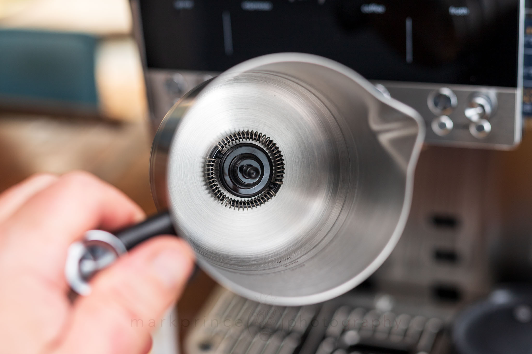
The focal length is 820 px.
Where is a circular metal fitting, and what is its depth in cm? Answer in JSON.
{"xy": [245, 169], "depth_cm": 31.8}
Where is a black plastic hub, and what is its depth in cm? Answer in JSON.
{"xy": [246, 169], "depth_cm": 31.7}
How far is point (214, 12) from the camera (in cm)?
37.8
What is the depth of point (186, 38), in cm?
39.0
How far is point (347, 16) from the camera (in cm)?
35.8
